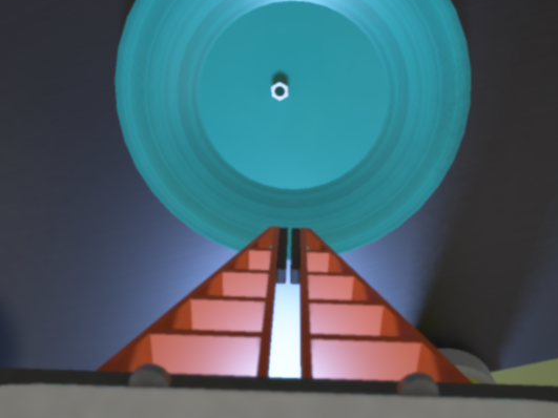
The gripper is lined up with the plate at (334, 59) once it moves 25 mm to the right and 31 mm up.
For alignment with the spot at (358, 86), the direction of travel is right.
The gripper is lined up with the nut once it moves 7 mm to the left and 10 mm up.
In the eye-in-hand camera, the up/down gap between the gripper's aim and the spot at (255, 16) is 56 mm up.
With respect to the gripper tips, the lateral displacement of the spot at (255, 16) is 23 mm to the left.
